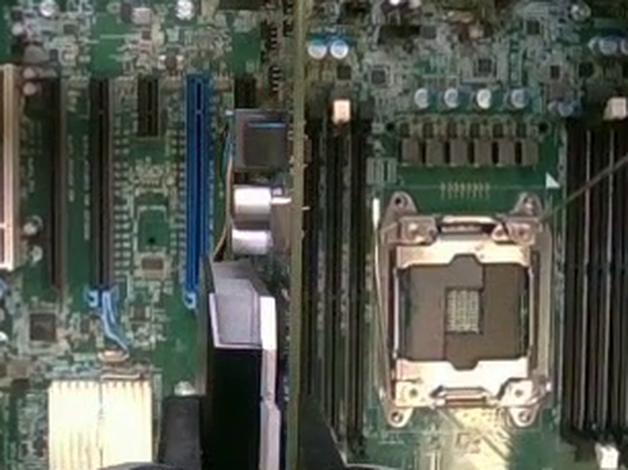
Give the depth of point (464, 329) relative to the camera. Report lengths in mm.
approximately 368 mm

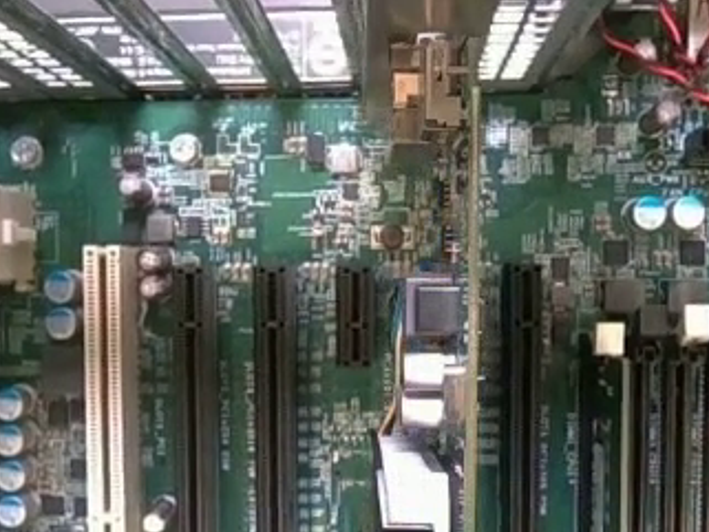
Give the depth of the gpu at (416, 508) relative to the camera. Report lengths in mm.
approximately 136 mm

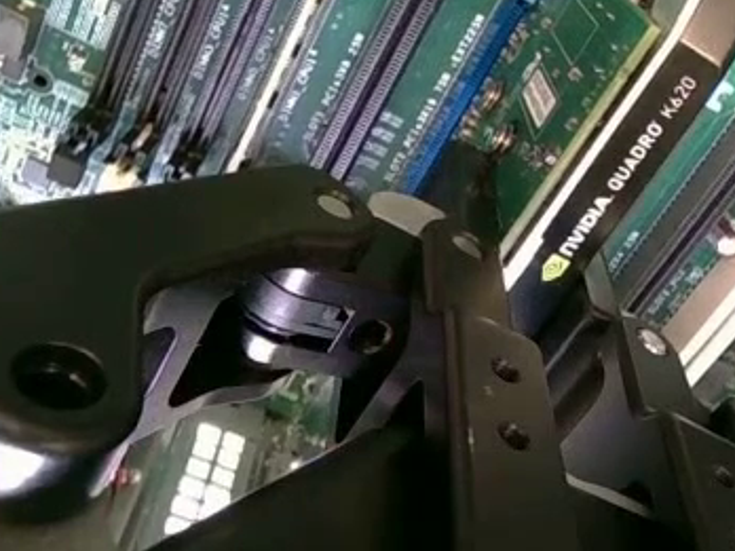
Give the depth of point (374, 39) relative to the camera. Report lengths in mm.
approximately 177 mm

